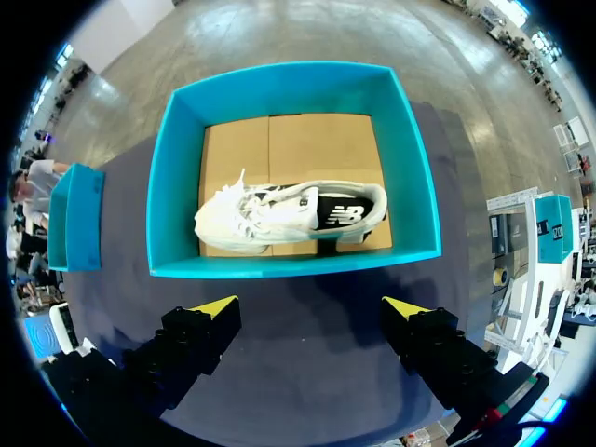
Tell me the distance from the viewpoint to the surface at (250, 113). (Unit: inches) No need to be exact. 13 inches
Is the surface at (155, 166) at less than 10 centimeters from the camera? no
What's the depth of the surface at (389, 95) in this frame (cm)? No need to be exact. 24 centimeters
